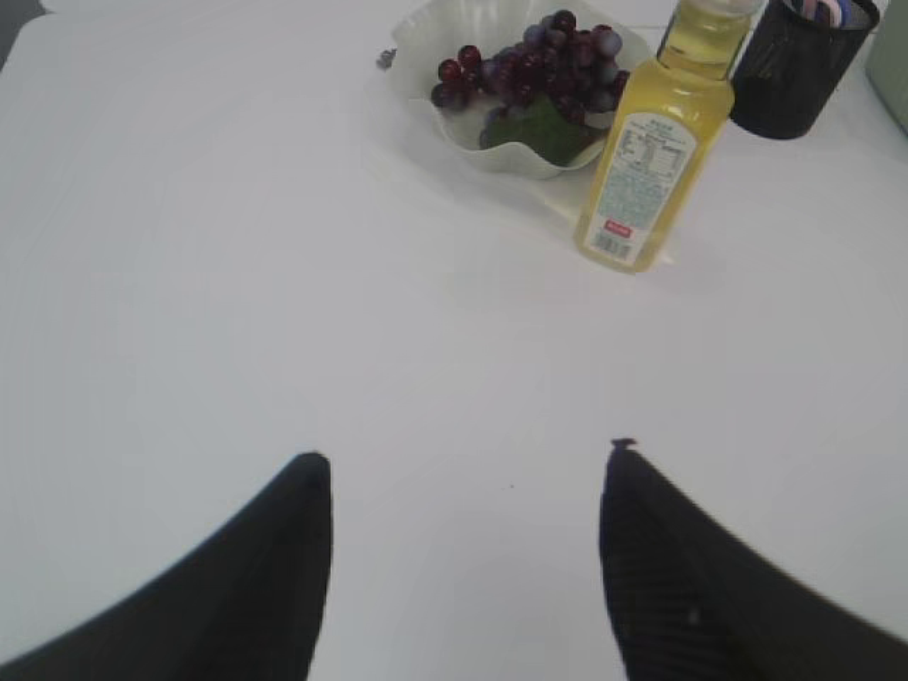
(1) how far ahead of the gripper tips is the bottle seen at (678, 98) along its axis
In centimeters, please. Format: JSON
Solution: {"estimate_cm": 30.0}
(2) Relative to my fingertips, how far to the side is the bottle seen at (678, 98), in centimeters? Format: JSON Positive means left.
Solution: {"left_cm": -11.8}
